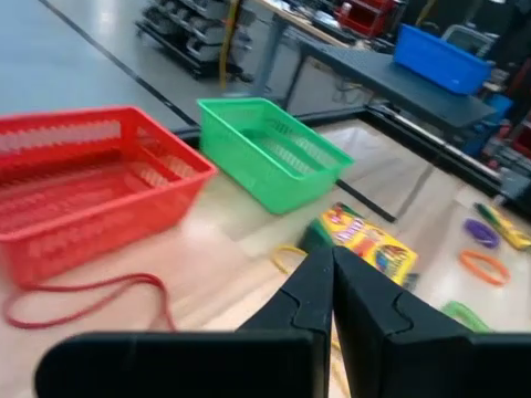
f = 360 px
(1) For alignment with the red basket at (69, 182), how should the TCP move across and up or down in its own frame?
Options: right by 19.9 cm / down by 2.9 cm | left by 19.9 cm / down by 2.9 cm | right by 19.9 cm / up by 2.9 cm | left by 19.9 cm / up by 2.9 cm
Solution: left by 19.9 cm / down by 2.9 cm
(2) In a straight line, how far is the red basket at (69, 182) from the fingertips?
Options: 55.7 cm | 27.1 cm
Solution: 27.1 cm
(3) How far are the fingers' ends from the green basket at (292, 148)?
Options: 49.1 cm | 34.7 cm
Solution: 34.7 cm
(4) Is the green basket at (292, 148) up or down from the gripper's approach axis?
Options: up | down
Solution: down
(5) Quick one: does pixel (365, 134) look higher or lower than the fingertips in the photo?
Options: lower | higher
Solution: higher
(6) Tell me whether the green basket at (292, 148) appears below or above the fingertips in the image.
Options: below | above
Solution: above
